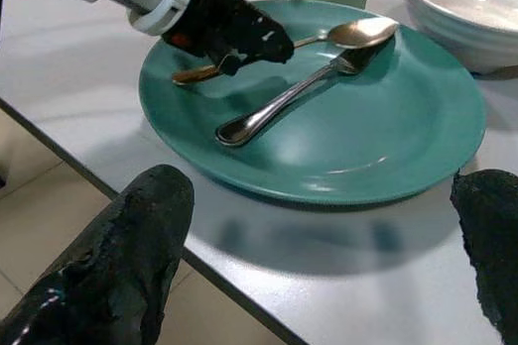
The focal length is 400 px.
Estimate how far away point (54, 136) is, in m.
0.259
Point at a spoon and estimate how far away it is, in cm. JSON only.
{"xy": [348, 33], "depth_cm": 32.8}
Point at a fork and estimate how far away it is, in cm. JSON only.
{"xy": [284, 102], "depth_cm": 27.5}
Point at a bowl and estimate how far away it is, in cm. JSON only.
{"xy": [497, 10], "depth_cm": 38.3}
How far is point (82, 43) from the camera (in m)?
0.335
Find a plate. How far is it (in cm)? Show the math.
Position in the image: (378, 141)
Edges: (155, 130), (484, 110)
Size in pixels = √((484 - 155)² + (130 - 110)²) = 330 px
Real size ≈ 20.3 cm
Distance = focal length × real size / size in pixels = 400 × 20.3 / 330 = 24.6 cm
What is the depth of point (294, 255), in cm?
20.8
